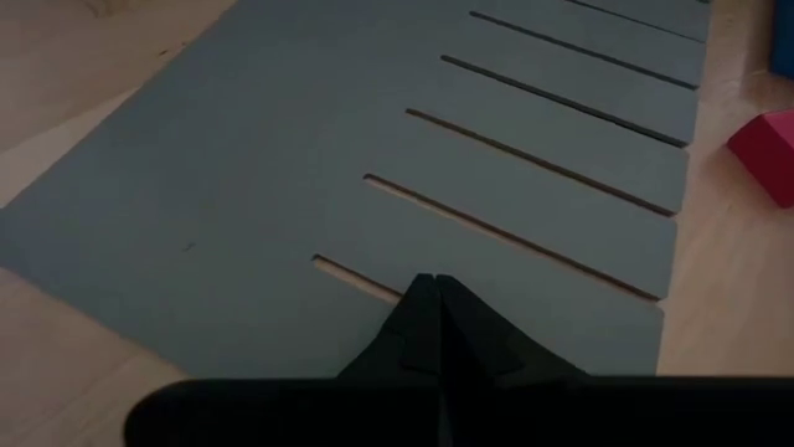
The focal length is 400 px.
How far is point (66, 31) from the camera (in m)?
0.146
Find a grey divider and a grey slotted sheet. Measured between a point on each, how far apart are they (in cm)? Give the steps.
Grey divider: pixel (613, 155), depth: about 13.2 cm
Grey slotted sheet: pixel (169, 229), depth: about 11.1 cm
Gap across the image: about 13.7 cm
Depth gap = 13.2 - 11.1 = 2.1 cm
Total distance = sqrt(gap across the image^2 + depth gap^2) = sqrt(13.7^2 + 2.1^2) = 13.9 cm
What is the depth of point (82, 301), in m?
0.100
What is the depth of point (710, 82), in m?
0.154
